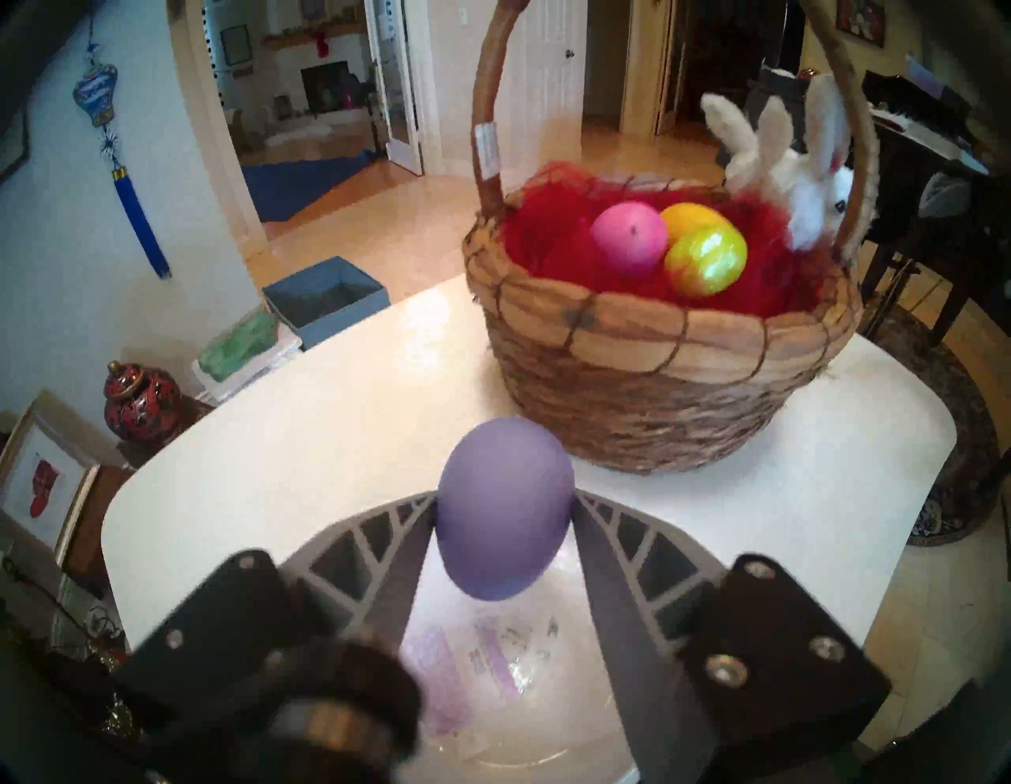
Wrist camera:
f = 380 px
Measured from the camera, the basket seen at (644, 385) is 17.3 centimeters away.
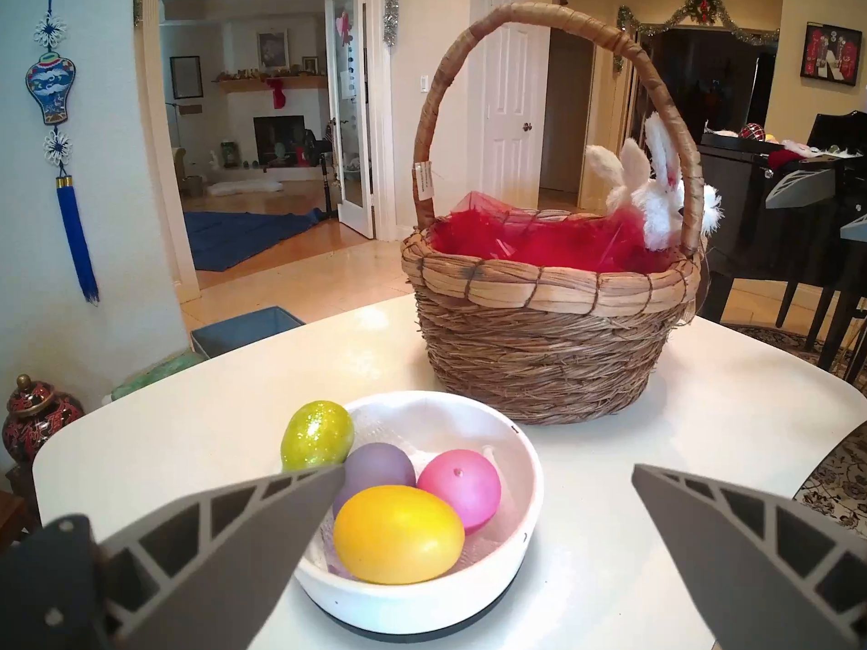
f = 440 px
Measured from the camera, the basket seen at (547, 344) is 29.3 centimeters away.
